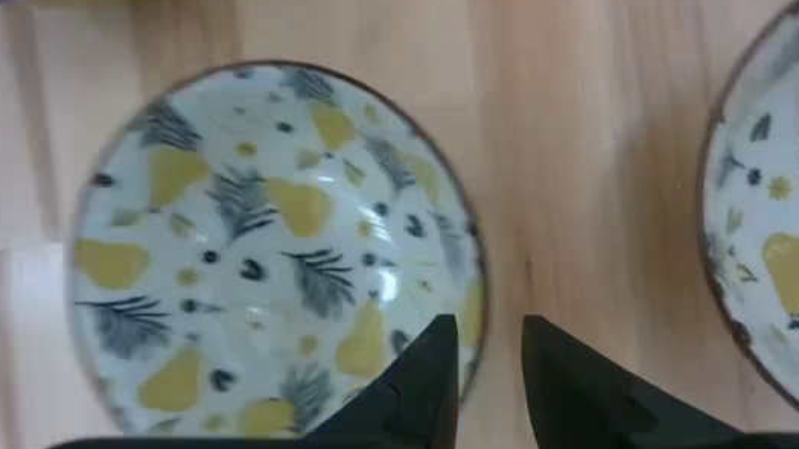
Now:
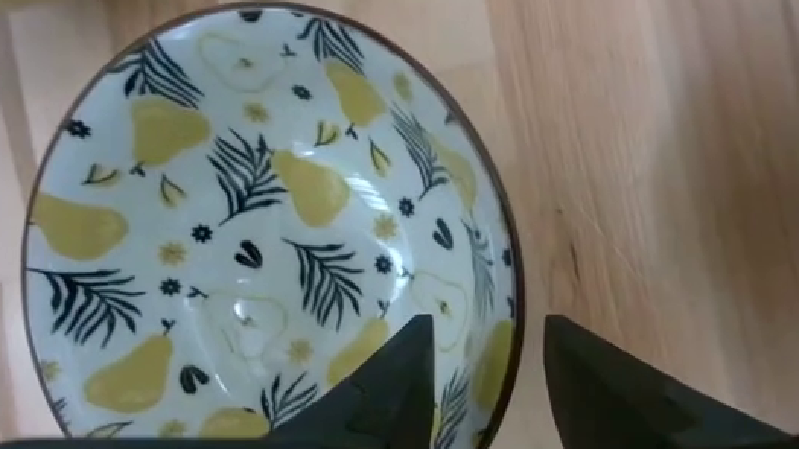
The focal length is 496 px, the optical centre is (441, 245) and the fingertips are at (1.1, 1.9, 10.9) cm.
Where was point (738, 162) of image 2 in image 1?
[661, 202]
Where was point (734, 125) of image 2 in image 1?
[661, 173]
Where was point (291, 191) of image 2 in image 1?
[281, 210]
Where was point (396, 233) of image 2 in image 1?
[374, 232]
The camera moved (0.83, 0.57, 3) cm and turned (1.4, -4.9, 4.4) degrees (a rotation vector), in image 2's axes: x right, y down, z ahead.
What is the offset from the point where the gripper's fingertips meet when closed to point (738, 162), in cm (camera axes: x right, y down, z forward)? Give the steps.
In image 1: (661, 202)
Lens distortion: small
Corrected for the turn = (661, 202) rotated by (-1.4, 4.9, -4.4) degrees = (710, 194)
Shift in y = 194 - 162 = 32 px
Pixels from centre = 194 - 245 = -51 px
Depth = (focal length * move down - pixels from centre * move ahead) / shift = (496 * 0.57 - (-51) * 3) / 32 = (282.72 - (-153)) / 32 = 435.72 / 32 = 13.6 cm
Right of the camera = (x - centre x) * depth / focal length = (738 - 441) * 13.6 / 496 = 8.1 cm
Down from the camera = (y - centre y) * depth / focal length = (162 - 245) * 13.6 / 496 = -2.3 cm
Offset = (right, down, depth) - fingertips = (8.1, -2.3, 13.6) - (1.1, 1.9, 10.9) = (7.0, -4.2, 2.7) cm
Between the fingers? no
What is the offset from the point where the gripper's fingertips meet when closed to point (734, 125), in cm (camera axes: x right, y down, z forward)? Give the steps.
In image 1: (661, 173)
Lens distortion: small
Corrected for the turn = (661, 173) rotated by (-1.4, 4.9, -4.4) degrees = (707, 164)
Shift in y = 164 - 125 = 39 px
Pixels from centre = 164 - 245 = -81 px
Depth = (focal length * move down - pixels from centre * move ahead) / shift = (496 * 0.57 - (-81) * 3) / 39 = (282.72 - (-243)) / 39 = 525.72 / 39 = 13.5 cm
Right of the camera = (x - centre x) * depth / focal length = (734 - 441) * 13.5 / 496 = 8.0 cm
Down from the camera = (y - centre y) * depth / focal length = (125 - 245) * 13.5 / 496 = -3.3 cm
Offset = (right, down, depth) - fingertips = (8.0, -3.3, 13.5) - (1.1, 1.9, 10.9) = (6.9, -5.2, 2.6) cm
Between the fingers? no
